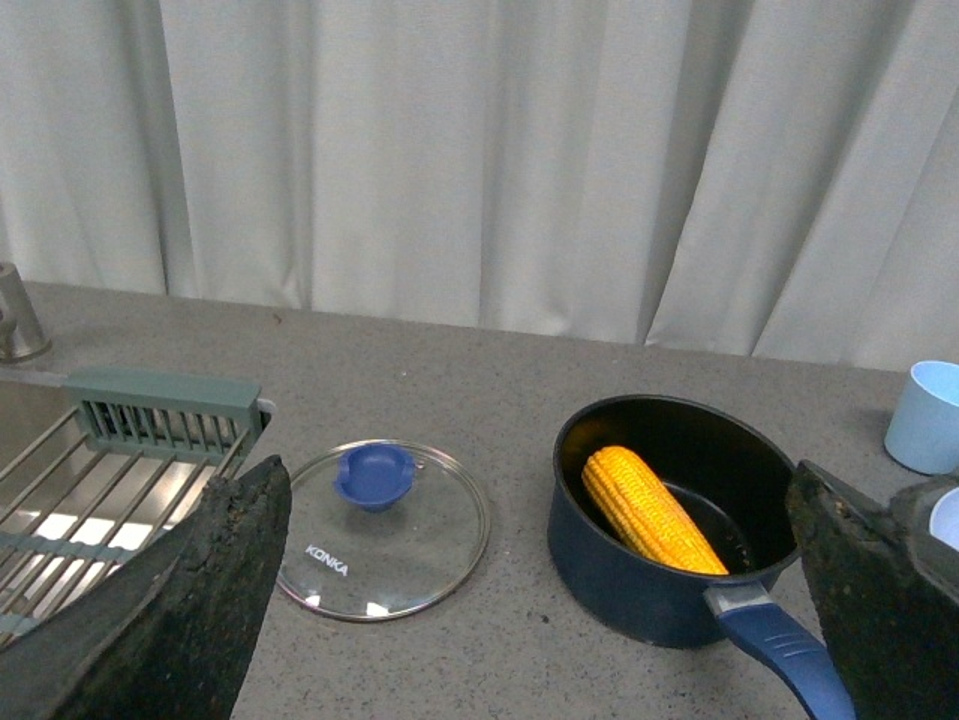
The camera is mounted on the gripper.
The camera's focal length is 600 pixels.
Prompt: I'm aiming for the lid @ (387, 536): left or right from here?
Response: left

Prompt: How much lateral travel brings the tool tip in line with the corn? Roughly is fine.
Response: right 4 in

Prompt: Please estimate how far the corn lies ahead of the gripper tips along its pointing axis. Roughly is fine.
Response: 9 in

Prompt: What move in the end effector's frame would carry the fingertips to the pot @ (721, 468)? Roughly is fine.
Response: right 7 in; down 9 in; forward 11 in

